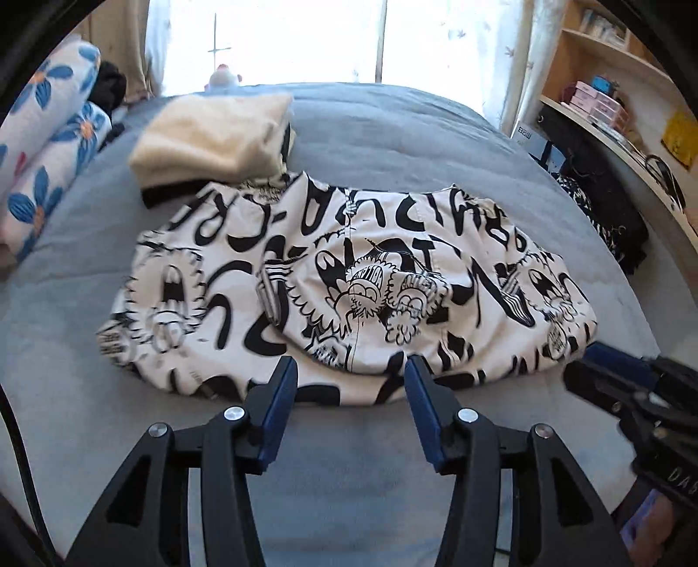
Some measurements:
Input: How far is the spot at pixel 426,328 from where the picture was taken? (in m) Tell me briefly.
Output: The estimated depth of the spot at pixel 426,328 from the camera is 0.222 metres.
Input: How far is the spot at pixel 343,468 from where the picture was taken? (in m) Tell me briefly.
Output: The estimated depth of the spot at pixel 343,468 from the camera is 0.190 metres.
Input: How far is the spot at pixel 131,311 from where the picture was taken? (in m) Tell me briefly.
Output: The estimated depth of the spot at pixel 131,311 from the camera is 0.197 metres.
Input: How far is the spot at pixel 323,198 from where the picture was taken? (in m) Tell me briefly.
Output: The estimated depth of the spot at pixel 323,198 from the camera is 0.331 metres.
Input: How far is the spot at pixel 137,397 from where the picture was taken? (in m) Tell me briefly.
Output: The estimated depth of the spot at pixel 137,397 from the camera is 0.192 metres.
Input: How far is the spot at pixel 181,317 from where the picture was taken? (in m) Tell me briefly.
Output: The estimated depth of the spot at pixel 181,317 from the camera is 0.221 metres.
